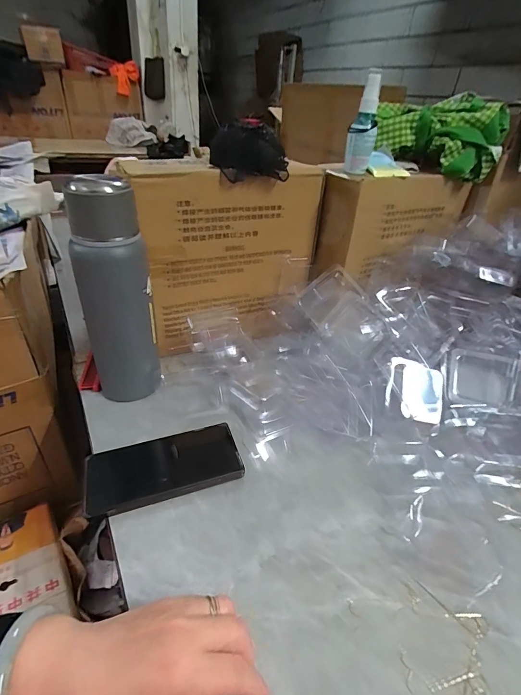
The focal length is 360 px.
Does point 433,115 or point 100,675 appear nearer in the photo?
point 100,675

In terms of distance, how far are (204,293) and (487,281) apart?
46.7cm

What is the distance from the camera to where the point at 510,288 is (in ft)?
1.90

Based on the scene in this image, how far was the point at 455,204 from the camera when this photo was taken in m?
0.63

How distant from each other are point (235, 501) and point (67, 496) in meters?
0.47

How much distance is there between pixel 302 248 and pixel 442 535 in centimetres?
42.4

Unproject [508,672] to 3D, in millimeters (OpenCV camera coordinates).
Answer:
(193, 252, 276)

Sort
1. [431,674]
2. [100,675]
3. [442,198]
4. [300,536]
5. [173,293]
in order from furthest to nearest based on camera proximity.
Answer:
[442,198] → [173,293] → [300,536] → [431,674] → [100,675]

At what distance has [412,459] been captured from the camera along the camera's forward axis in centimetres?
44.6

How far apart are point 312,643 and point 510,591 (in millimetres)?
192

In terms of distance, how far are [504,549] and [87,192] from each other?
53.9cm

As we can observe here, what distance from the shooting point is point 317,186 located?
1.710ft

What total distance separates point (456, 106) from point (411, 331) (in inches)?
14.80

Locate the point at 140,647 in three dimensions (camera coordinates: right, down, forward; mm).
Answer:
(-74, 184, 218)

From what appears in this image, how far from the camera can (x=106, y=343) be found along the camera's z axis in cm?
52.0

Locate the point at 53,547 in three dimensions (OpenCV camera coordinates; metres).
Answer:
(-0.344, 0.333, 0.590)

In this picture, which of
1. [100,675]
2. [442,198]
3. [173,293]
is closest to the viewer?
[100,675]

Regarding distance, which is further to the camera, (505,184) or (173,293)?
(505,184)

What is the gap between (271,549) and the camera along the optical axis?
0.34m

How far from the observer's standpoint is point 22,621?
9.11 inches

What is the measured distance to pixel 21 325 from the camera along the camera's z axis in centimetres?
48.6

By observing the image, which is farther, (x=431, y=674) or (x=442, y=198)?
(x=442, y=198)

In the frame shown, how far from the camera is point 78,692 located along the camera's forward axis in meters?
0.20
